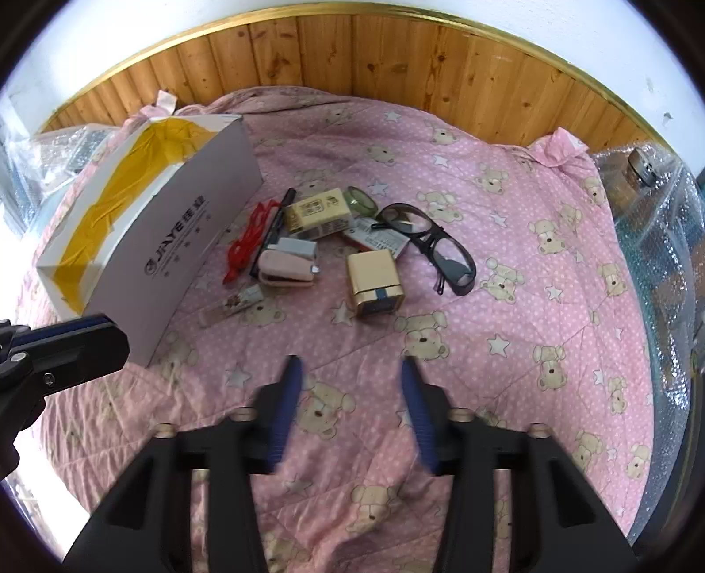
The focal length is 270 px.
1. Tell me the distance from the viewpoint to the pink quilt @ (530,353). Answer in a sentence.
The distance between the lens and the pink quilt @ (530,353) is 26.1 centimetres.
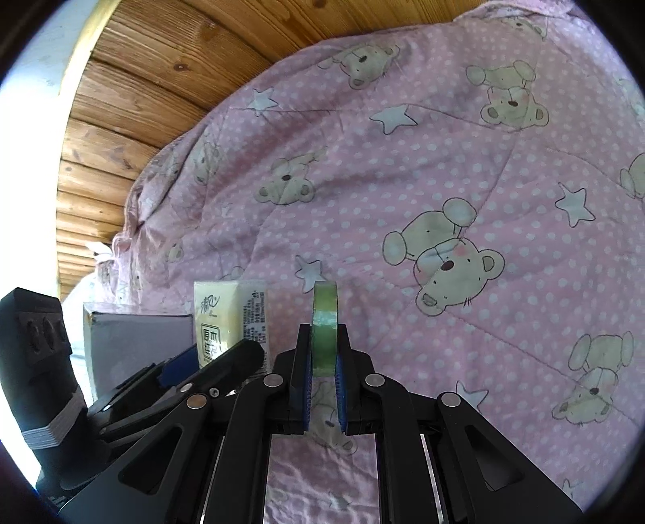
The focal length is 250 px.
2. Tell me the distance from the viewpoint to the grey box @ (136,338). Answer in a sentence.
The distance between the lens and the grey box @ (136,338) is 19.0 centimetres.
